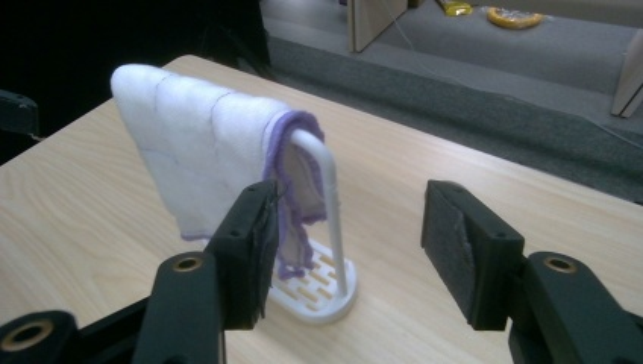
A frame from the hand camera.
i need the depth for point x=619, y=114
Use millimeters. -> Roughly 1251 millimeters.
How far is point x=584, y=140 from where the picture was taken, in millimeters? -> It's 1199 millimeters away.
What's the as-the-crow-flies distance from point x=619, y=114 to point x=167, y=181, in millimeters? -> Just about 1631 millimeters.
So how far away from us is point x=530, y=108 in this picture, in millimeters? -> Roughly 1337 millimeters.
